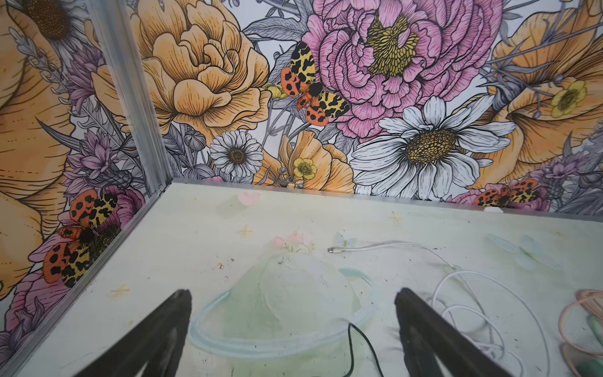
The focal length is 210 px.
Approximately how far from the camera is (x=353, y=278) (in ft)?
1.15

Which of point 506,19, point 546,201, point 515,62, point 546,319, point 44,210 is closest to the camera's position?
point 44,210

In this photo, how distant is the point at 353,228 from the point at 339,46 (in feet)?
1.08

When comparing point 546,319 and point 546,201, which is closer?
point 546,319

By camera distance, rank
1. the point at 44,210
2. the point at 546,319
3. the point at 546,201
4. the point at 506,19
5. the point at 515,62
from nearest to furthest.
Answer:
1. the point at 44,210
2. the point at 546,319
3. the point at 506,19
4. the point at 515,62
5. the point at 546,201

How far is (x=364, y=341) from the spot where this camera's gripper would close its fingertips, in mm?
255

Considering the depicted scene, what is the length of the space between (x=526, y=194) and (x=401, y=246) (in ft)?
1.38

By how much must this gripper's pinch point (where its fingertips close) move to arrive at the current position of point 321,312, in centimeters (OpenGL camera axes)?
(3.8, -12.5, -21.1)

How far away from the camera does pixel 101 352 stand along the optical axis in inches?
9.82

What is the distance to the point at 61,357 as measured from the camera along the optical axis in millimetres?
242

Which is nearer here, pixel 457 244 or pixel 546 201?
pixel 457 244

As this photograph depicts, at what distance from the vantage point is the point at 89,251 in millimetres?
373

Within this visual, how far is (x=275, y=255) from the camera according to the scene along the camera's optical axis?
0.37m

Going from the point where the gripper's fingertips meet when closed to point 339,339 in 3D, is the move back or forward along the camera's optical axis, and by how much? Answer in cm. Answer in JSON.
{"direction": "forward", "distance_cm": 18.5}

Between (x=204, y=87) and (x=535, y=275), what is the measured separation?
0.71 meters

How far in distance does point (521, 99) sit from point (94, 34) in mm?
786

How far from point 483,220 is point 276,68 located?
0.56m

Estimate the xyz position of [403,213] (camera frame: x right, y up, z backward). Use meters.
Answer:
(0.251, -0.067, -0.492)

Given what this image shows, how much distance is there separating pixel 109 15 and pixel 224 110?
22.2cm

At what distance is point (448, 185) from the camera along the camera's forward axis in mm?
537

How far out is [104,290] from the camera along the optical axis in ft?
0.99

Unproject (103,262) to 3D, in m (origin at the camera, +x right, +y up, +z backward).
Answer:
(-0.315, -0.123, -0.349)

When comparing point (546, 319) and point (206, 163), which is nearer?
point (546, 319)

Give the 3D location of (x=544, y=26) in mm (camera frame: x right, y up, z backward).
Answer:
(430, 251, -364)

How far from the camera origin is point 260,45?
39.2cm

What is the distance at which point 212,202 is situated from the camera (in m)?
0.47

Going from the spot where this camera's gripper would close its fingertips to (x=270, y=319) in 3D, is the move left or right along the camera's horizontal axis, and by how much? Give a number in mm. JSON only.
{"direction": "left", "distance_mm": 34}
